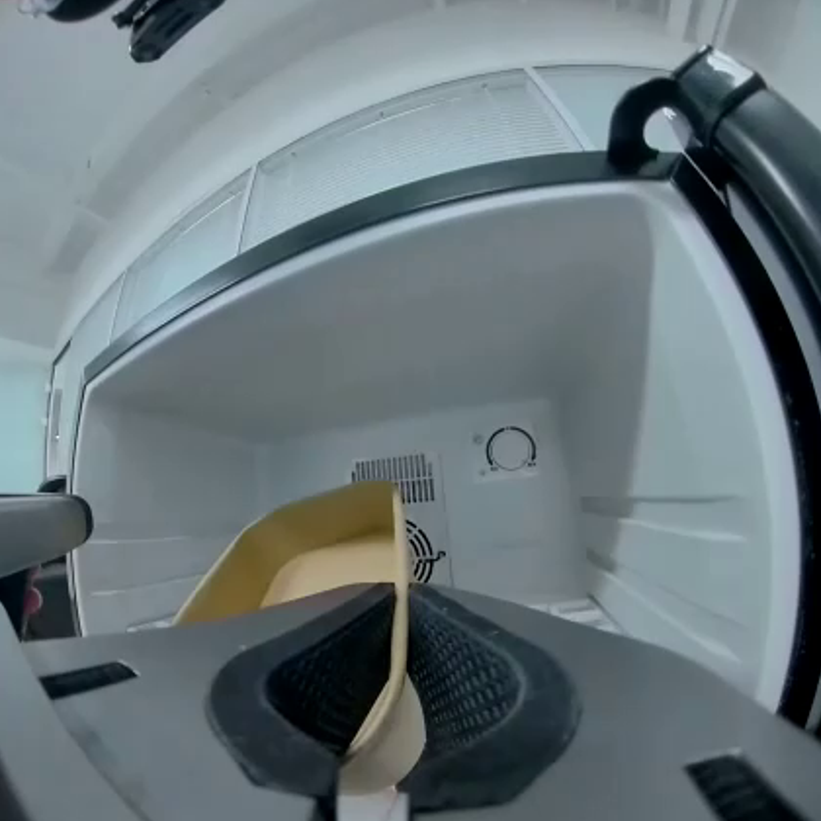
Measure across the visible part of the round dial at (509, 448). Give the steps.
Physical size: about 4.7 cm
Opposite edges: (485, 448), (536, 448)
Size in pixels = 536 - 485 = 51 px
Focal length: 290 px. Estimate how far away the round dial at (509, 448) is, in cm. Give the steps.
Depth = focal length * physical size / size in pixels = 290 * 4.7 / 51 = 26.7 cm
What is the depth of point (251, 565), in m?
0.171
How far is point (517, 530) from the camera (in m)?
0.255
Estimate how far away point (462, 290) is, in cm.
12.2
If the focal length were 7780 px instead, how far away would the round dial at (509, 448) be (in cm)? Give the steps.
Depth = focal length * physical size / size in pixels = 7780 * 4.7 / 51 = 717.0 cm
